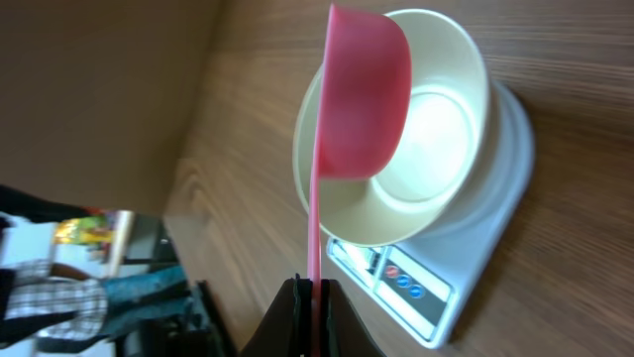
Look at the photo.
(1) Depth reading at pixel <350, 100>, in m? Digits only.
Solution: 0.122
(2) Say which is nearer to the lens: pixel <630, 235> or pixel <435, 288>.
Solution: pixel <630, 235>
(3) Taking pixel <394, 216> as the reference, how far behind it is pixel <124, 75> in depth, in m? Digits only.
Solution: 0.510
(4) nearer the camera? pixel <166, 202> or pixel <442, 240>
Solution: pixel <442, 240>
